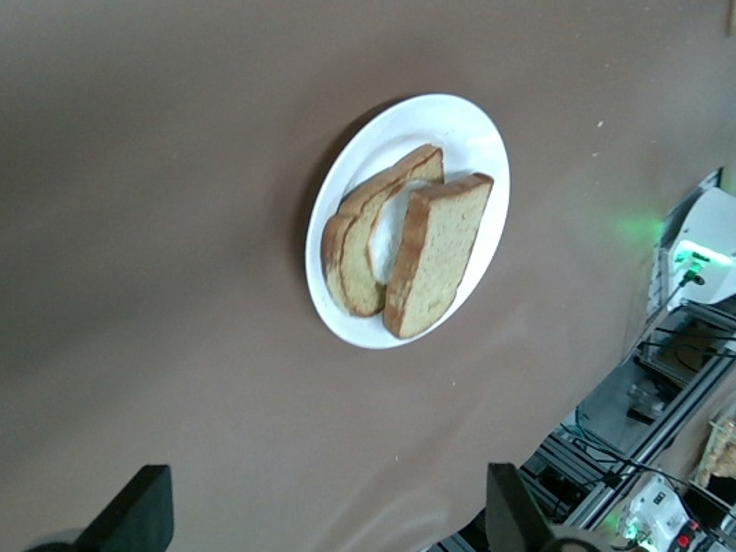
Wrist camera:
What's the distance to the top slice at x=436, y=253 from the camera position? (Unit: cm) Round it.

43

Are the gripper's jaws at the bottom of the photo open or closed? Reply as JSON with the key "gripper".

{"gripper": "open"}

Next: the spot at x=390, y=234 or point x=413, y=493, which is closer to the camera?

spot at x=390, y=234

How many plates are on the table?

There is one plate on the table.

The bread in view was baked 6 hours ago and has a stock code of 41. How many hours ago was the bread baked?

6 hours ago

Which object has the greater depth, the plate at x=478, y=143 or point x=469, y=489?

point x=469, y=489

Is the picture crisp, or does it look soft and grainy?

The picture looks somewhat soft and grainy.

